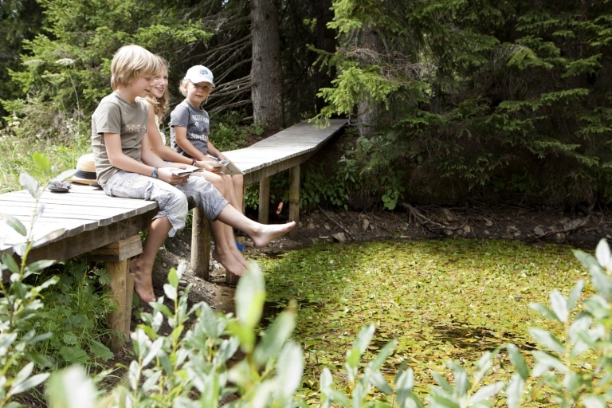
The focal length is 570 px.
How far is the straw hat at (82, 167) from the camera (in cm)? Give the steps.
Endpoints: (86, 153), (86, 184)
Actual span ≈ 22.0 cm
Span in pixels = 184 − 153 = 31 px
Distance from the camera = focal length × actual span / span in pixels = 570 × 22.0 / 31 = 404.5 cm
